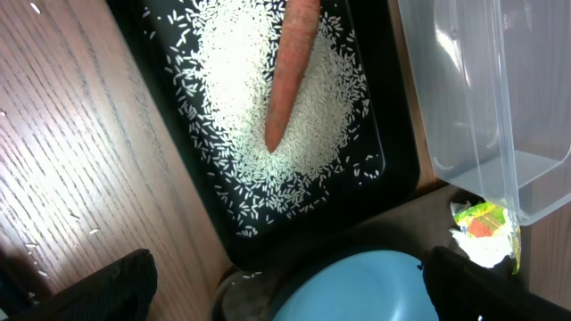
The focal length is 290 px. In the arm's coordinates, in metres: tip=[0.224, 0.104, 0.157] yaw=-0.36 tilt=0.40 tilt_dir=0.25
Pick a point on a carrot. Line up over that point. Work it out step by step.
Carrot: at (300, 25)
Where the gripper would land: (223, 157)
Offset right in the picture: about 0.056 m
Offset up in the picture: about 0.103 m
Picture right, in the arm's axes = (cos(yaw), sin(yaw)) = (cos(-0.36), sin(-0.36)) = (0.936, -0.352)
Picture up, in the arm's axes = (-sin(yaw), cos(yaw)) = (0.352, 0.936)
Move = offset right * picture right + offset up * picture up = 0.056 * (0.936, -0.352) + 0.103 * (0.352, 0.936) = (0.089, 0.077) m
Goal = tip + move = (0.224, 0.104) + (0.089, 0.077) = (0.313, 0.181) m
Distance to move = sqrt(0.089^2 + 0.077^2) = 0.118 m
Lined up already (within 0.02 m)? 0.118 >= 0.02, so no
